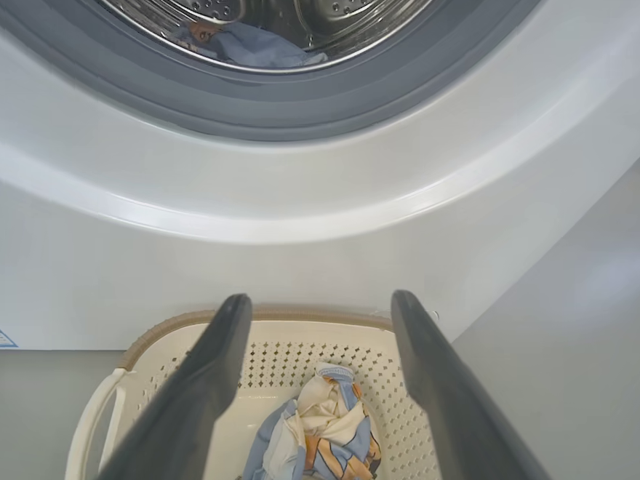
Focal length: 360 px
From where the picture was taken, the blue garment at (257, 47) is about 35.8cm away.
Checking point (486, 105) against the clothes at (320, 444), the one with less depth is point (486, 105).
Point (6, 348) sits 35.7cm from the camera.
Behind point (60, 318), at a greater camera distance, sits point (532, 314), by 26.2cm.
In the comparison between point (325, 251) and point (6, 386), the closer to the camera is point (325, 251).
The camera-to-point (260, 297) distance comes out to 34.2cm.
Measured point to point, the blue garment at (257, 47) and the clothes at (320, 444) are 38.6cm apart.
